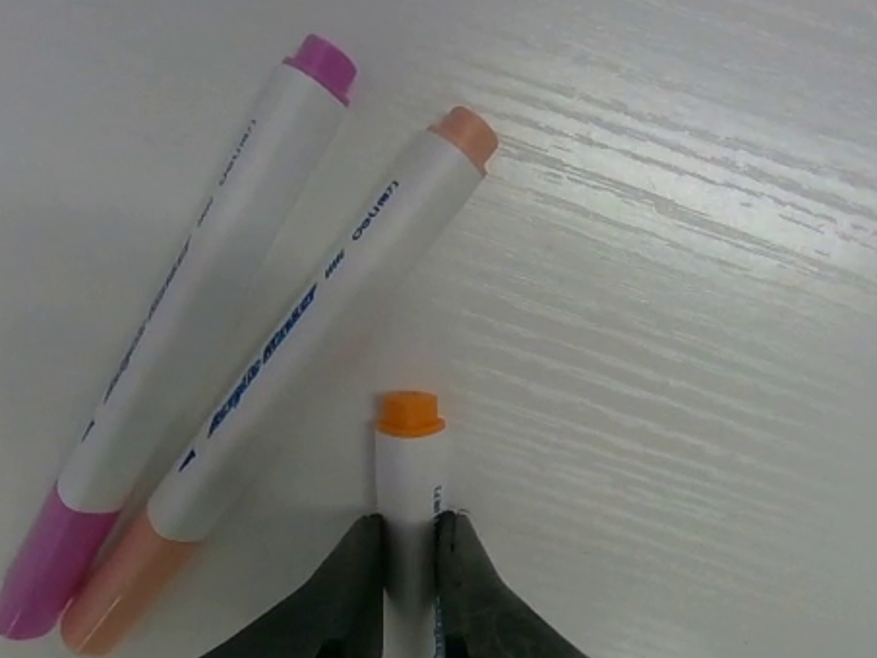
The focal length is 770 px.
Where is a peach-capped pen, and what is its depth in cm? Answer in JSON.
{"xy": [434, 175], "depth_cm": 12.7}
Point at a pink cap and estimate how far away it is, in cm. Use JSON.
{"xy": [318, 59], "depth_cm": 12.3}
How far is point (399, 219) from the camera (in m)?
0.129
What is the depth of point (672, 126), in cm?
13.1
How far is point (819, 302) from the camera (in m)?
0.139
